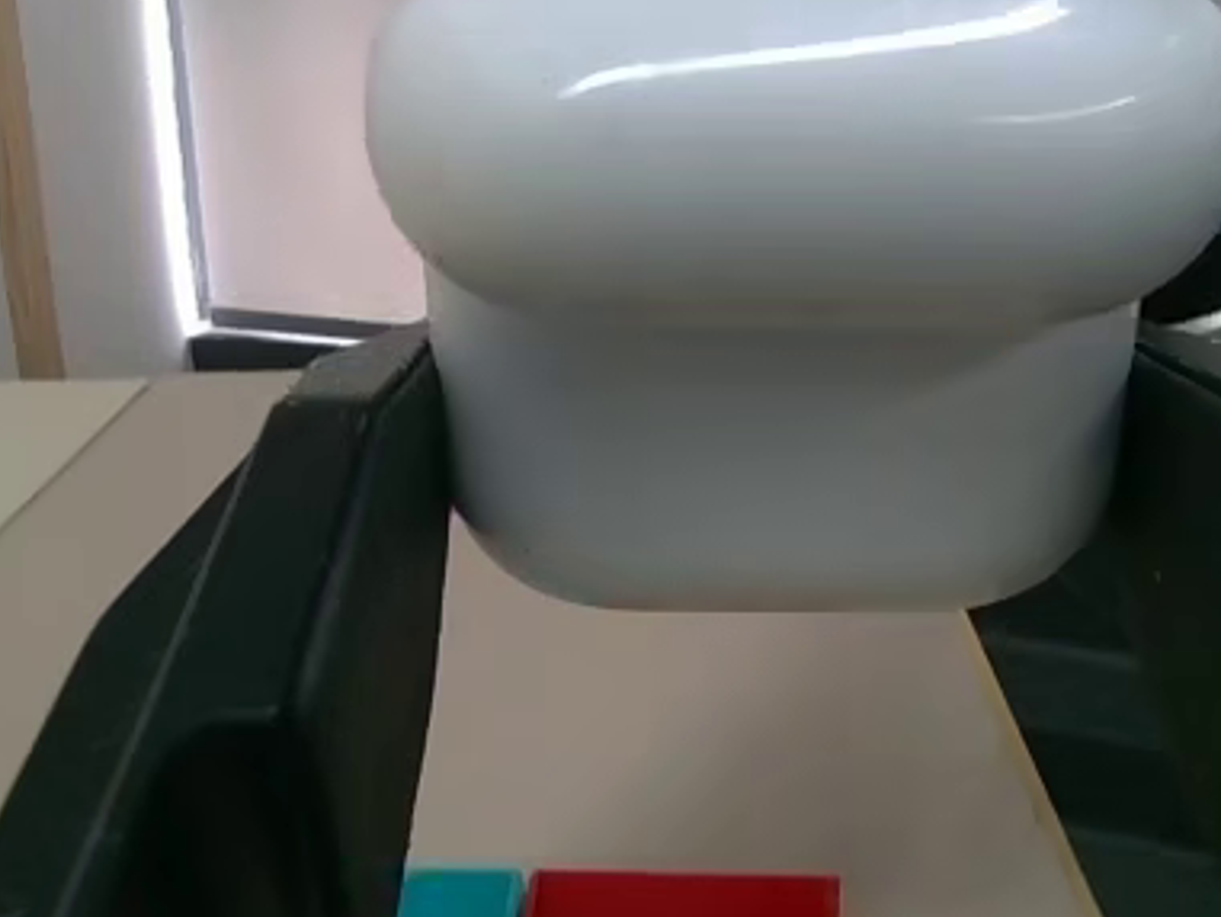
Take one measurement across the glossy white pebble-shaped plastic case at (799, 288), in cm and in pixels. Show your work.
True span ≈ 4.6 cm
Edges: (431, 291), (1152, 287)
Span in pixels = √((1152 - 431)² + (291 - 287)²) = 721 px
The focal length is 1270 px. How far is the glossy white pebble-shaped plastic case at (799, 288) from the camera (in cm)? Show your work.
Distance from the camera = focal length · true span / span in pixels = 1270 · 4.6 / 721 = 8.1 cm
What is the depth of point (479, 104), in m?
0.07
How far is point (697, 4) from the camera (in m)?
0.07
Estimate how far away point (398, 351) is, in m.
0.09
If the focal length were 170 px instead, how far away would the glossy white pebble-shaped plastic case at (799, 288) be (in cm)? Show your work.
Distance from the camera = focal length · true span / span in pixels = 170 · 4.6 / 721 = 1.1 cm
